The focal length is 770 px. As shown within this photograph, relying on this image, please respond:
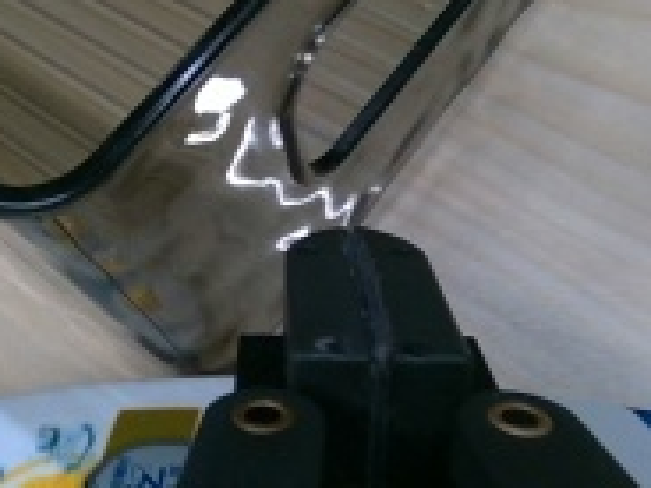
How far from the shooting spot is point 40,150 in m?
0.173

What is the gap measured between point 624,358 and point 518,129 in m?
0.051

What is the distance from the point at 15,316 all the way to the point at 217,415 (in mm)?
100

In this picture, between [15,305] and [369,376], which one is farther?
[15,305]

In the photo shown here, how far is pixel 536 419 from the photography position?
7.2cm

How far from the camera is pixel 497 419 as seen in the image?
0.236 ft

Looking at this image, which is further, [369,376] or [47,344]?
[47,344]

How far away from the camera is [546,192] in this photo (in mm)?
154

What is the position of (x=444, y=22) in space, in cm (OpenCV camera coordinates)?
(2.0, -3.9, 13.5)

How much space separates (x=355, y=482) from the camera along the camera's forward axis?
0.079 m

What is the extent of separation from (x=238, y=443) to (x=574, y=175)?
4.28 inches

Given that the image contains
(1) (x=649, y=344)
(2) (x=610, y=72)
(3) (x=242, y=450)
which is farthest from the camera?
(2) (x=610, y=72)

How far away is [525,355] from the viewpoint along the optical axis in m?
0.141

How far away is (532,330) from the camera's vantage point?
14.2cm

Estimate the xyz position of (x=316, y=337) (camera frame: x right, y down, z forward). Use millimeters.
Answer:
(-1, 10, 80)

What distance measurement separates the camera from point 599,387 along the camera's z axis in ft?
0.449

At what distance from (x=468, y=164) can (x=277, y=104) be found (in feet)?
0.227

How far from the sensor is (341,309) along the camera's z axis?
8.6 cm

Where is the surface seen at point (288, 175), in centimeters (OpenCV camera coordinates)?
(-0.6, -1.0, 11.2)

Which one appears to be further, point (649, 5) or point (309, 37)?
point (649, 5)

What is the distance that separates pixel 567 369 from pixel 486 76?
0.065 meters

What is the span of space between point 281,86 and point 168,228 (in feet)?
0.076

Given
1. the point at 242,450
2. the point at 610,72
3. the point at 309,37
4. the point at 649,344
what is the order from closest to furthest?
the point at 242,450, the point at 309,37, the point at 649,344, the point at 610,72
